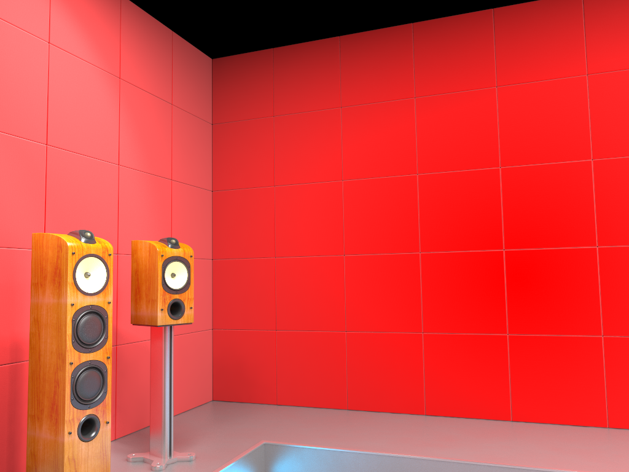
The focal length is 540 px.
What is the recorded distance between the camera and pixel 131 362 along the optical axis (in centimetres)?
308

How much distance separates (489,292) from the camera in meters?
3.27

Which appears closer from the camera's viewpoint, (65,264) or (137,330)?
(65,264)

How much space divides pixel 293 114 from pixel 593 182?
1950 millimetres

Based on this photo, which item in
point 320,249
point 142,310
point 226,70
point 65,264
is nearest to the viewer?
point 65,264

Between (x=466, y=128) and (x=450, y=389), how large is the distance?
1605 mm

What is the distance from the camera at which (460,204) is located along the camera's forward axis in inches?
132

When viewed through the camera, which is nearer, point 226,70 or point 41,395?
point 41,395

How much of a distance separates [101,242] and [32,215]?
56 cm

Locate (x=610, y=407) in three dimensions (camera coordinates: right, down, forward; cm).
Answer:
(163, 94, 300)

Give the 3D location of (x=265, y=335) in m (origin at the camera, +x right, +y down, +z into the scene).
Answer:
(-0.34, 0.69, 3.76)

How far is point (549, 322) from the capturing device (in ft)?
10.3

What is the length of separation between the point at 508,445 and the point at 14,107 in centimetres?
283

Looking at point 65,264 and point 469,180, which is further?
point 469,180

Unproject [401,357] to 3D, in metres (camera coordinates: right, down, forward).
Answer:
(0.55, 0.77, 3.42)

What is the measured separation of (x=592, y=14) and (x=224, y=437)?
319cm

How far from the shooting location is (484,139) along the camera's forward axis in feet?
11.0

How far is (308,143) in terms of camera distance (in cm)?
375

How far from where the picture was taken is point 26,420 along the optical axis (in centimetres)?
241

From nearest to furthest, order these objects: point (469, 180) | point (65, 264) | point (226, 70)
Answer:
point (65, 264) → point (469, 180) → point (226, 70)

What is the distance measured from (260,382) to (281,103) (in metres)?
1.95

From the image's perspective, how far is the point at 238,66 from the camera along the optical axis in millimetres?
3986

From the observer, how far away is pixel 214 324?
12.8ft
